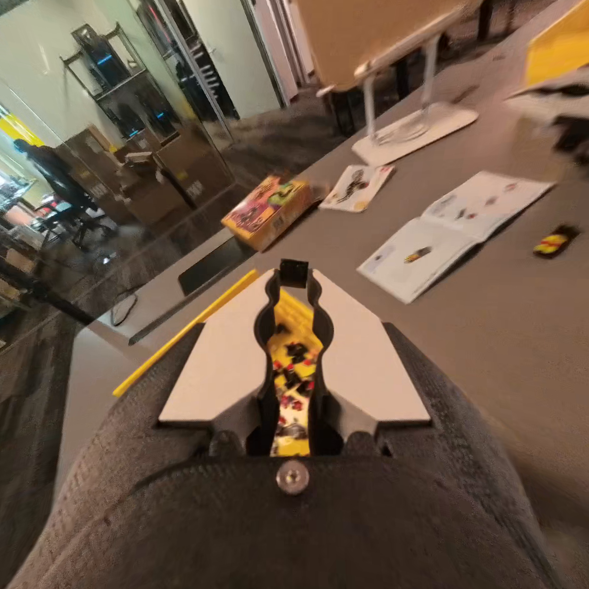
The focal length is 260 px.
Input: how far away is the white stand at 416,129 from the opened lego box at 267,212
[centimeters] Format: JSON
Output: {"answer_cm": 38.4}
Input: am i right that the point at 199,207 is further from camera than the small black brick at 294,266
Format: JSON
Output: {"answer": true}
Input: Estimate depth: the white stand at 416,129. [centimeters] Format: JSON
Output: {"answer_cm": 58.5}
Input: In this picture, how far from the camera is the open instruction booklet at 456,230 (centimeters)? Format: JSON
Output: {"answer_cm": 37.6}
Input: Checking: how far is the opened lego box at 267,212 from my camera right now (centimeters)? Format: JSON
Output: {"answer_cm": 52.6}
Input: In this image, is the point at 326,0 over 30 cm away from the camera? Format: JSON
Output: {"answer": true}
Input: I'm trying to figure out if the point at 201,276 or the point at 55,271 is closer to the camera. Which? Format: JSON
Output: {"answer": "point at 201,276"}
